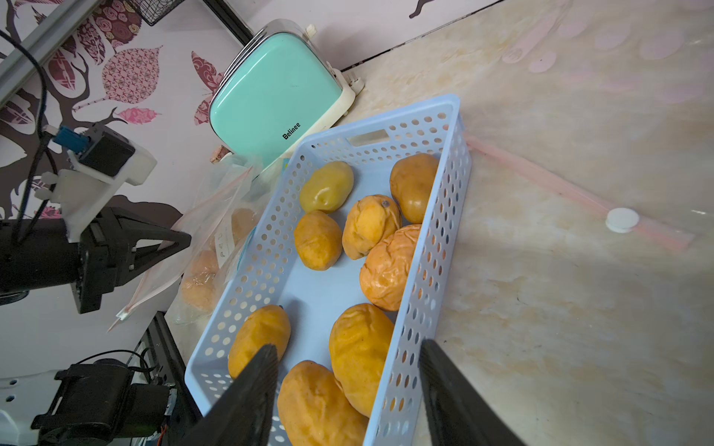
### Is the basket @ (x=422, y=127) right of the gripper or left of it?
right

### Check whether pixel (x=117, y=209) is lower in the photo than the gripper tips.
no

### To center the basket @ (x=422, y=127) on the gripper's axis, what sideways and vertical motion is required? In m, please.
right 0.077 meters, up 0.046 meters

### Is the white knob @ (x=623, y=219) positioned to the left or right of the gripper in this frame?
right

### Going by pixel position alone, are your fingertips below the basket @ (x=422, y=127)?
yes

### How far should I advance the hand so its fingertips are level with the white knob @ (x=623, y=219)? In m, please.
0.103 meters

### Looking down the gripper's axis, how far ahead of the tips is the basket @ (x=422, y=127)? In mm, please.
215 millimeters

